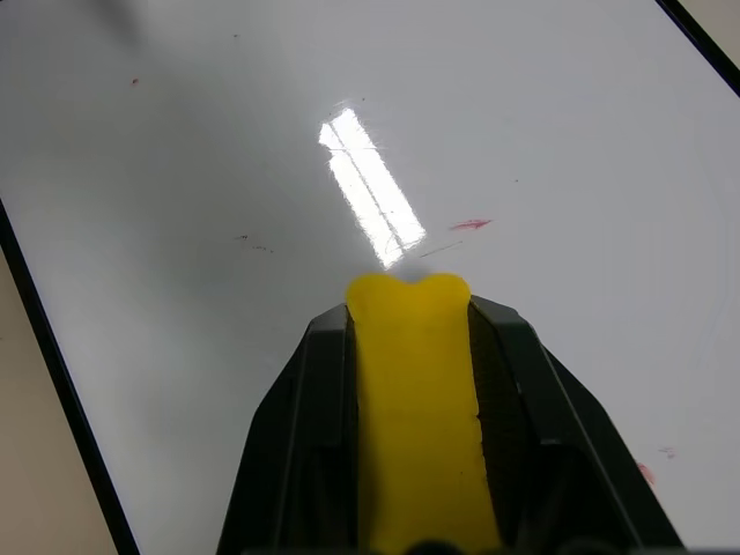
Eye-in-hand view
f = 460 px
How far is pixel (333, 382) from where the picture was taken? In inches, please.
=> 2.8 inches.
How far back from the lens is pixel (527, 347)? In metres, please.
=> 0.075 metres.
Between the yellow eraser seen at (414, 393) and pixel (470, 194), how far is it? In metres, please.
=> 0.065 metres.
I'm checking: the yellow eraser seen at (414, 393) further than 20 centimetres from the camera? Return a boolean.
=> False
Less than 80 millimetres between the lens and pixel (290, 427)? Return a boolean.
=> True
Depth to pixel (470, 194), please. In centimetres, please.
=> 12.8 centimetres.
